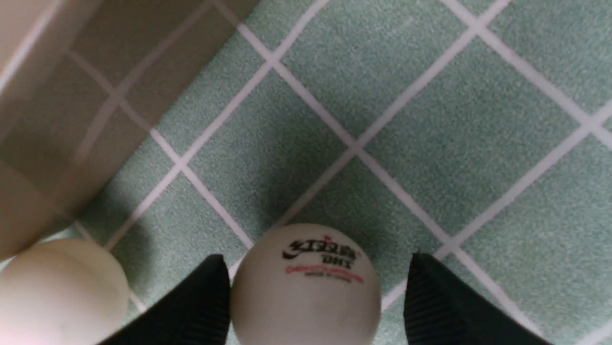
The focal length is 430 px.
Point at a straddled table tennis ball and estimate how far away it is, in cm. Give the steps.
Pixel: (306, 292)
Edges: (233, 284), (379, 284)
Span in pixels = 379 − 233 = 146 px
Physical span ≈ 3.7 cm
Depth = focal length × physical span ÷ span in pixels = 430 × 3.7 ÷ 146 = 10.9 cm
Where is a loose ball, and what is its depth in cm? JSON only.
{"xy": [57, 292], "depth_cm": 12.5}
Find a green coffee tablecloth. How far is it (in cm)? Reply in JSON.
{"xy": [430, 120], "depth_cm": 12.6}
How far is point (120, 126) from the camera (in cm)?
12.3
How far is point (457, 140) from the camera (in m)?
0.124
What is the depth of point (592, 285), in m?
0.114
